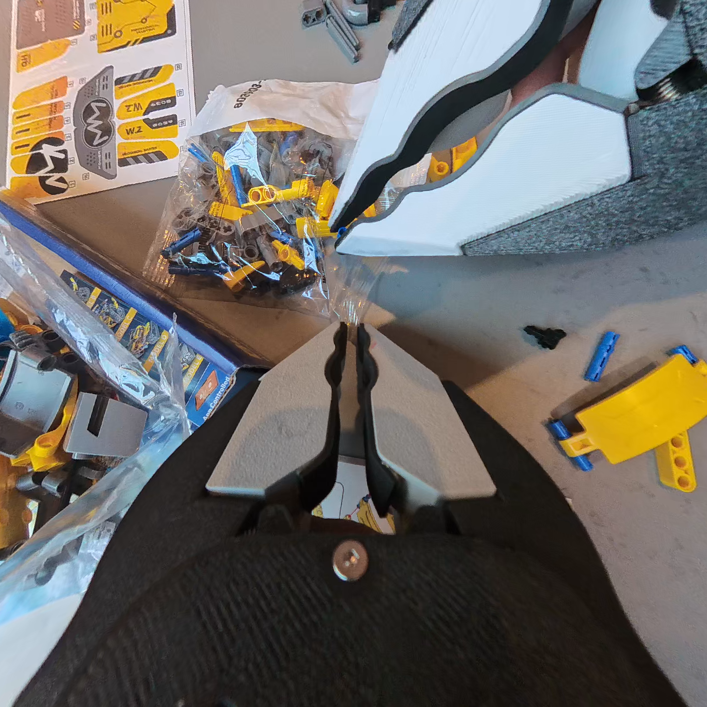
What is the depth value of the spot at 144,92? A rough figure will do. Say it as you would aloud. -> nineteen centimetres
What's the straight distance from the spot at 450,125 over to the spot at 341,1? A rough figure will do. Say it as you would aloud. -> sixteen centimetres
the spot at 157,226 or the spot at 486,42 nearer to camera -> the spot at 486,42
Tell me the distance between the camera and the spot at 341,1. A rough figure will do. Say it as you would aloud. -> eighteen centimetres
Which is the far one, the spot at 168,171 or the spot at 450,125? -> the spot at 168,171
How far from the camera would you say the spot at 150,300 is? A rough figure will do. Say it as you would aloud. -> ten centimetres
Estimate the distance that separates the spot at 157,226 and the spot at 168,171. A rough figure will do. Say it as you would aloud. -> four centimetres
